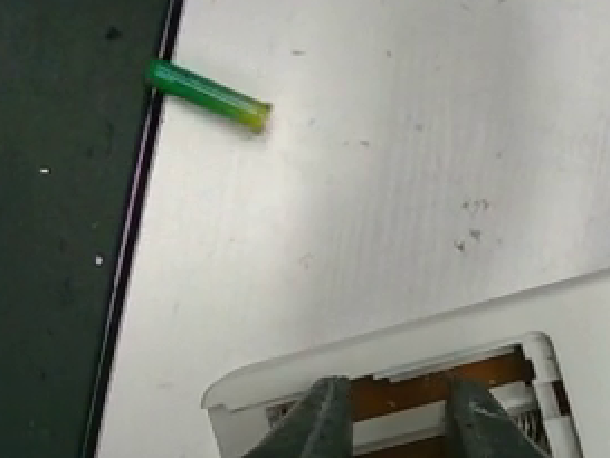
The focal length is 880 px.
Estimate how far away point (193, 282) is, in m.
0.31
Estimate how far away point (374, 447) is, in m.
0.15
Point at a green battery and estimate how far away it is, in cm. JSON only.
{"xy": [173, 79], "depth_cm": 30.0}
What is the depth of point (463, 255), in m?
0.33
